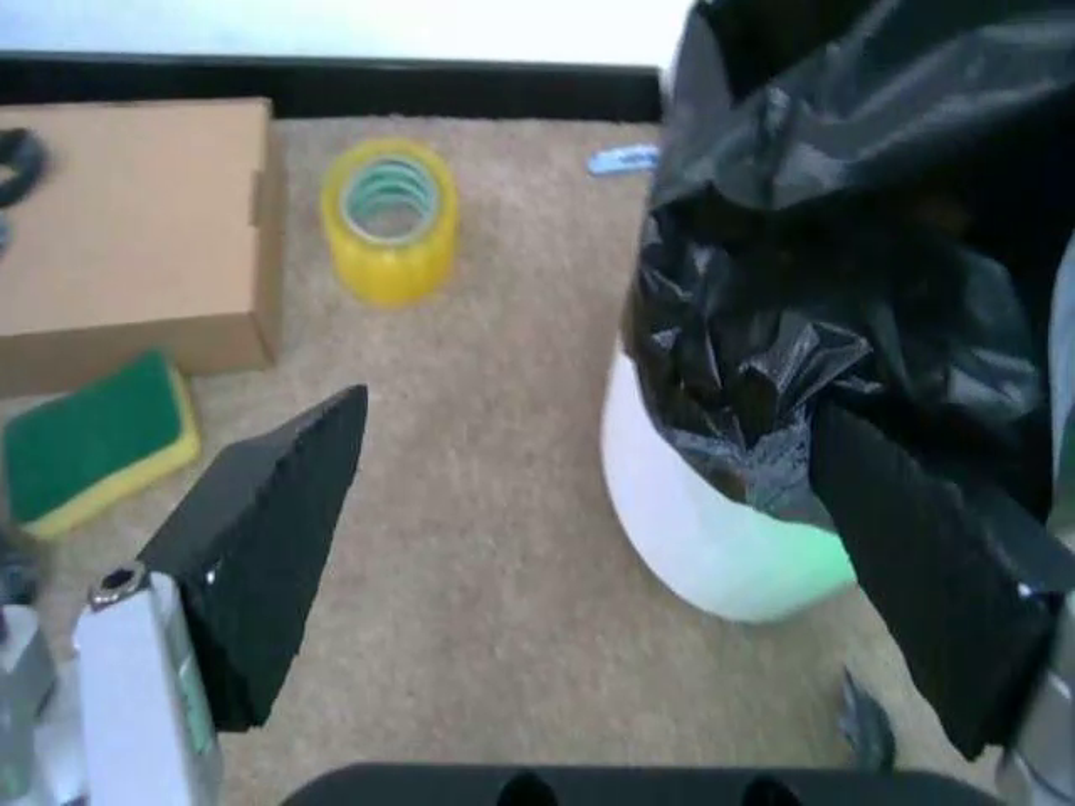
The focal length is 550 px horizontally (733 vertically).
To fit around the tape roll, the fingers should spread 11.3 cm.
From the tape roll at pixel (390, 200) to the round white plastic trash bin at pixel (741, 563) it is 37.7 cm.
